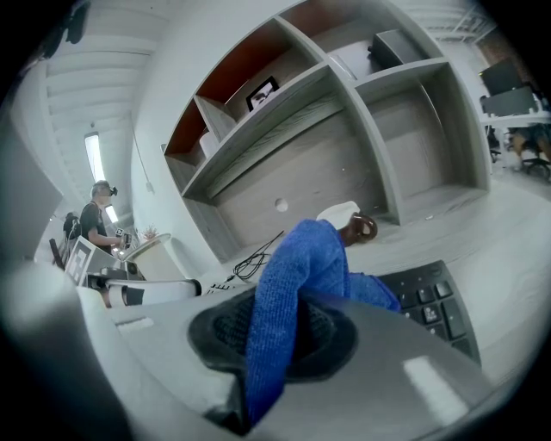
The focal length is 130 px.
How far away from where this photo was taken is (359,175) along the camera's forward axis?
310 mm

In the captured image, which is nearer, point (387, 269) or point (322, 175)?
point (387, 269)

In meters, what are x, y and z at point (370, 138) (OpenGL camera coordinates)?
(0.176, 0.153, -0.189)

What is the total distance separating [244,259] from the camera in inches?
18.09

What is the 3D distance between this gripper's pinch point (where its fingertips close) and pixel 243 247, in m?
0.539

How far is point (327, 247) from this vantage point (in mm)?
98

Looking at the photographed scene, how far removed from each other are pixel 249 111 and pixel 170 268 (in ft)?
4.166

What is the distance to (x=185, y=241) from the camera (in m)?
1.106

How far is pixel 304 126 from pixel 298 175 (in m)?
0.143

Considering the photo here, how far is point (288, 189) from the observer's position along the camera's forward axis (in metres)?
0.420

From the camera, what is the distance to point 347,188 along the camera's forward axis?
33.8 cm

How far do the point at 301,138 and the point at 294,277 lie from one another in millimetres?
376

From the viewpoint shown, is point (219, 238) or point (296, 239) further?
point (219, 238)

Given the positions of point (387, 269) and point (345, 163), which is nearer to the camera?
point (387, 269)

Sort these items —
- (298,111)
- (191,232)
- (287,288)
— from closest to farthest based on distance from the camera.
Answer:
1. (287,288)
2. (298,111)
3. (191,232)

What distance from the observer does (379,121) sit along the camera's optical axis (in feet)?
0.754

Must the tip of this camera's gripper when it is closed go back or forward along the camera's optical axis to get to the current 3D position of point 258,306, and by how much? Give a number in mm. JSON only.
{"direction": "back", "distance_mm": 30}

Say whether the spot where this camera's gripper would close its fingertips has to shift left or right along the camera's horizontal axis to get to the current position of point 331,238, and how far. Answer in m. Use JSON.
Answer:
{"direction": "right", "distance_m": 0.052}

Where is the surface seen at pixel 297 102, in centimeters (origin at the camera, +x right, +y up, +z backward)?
(5.0, 27.8, -24.6)

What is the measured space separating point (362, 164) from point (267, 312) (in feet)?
1.261

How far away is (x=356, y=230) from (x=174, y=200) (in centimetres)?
121.0

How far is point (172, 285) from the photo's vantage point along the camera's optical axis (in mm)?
107

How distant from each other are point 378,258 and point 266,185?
1.262ft

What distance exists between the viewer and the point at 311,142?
32.9 cm

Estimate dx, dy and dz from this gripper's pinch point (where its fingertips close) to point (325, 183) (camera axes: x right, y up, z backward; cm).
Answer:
(15.2, 16.0, -25.4)

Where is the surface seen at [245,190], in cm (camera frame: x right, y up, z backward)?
(-12.0, 11.2, -49.1)

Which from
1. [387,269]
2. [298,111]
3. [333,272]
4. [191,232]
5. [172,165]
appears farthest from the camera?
[191,232]
